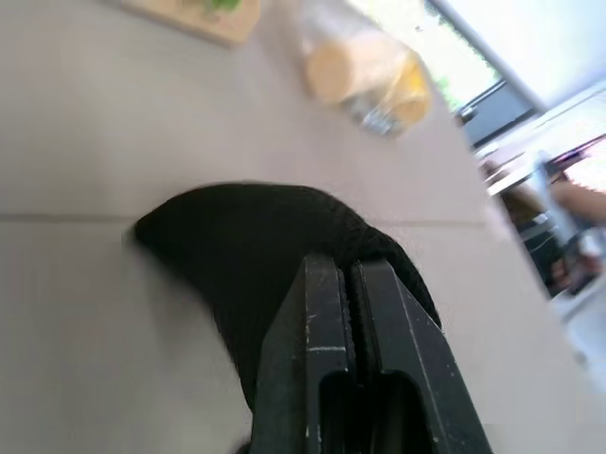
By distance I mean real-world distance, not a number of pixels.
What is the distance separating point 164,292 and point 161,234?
0.030 m

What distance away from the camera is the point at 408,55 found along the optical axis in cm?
38.4

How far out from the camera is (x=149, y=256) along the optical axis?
0.187 meters

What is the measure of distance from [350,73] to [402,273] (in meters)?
0.274

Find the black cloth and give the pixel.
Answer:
(237, 236)

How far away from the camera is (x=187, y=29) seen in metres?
0.276

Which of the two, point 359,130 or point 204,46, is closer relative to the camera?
point 204,46

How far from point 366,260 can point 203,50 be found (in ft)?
0.854

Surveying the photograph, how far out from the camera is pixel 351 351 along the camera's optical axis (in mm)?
61

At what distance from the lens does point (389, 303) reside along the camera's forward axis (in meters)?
0.069

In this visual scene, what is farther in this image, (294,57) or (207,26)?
(294,57)

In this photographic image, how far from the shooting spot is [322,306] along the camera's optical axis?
0.224 feet

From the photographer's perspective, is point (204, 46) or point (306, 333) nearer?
point (306, 333)

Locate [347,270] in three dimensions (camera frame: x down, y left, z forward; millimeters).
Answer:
(10, -10, 88)

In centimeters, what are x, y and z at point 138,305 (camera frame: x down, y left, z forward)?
(3.6, 7.7, 17.3)

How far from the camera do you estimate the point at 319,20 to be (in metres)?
0.335

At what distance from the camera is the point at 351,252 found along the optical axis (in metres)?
0.091
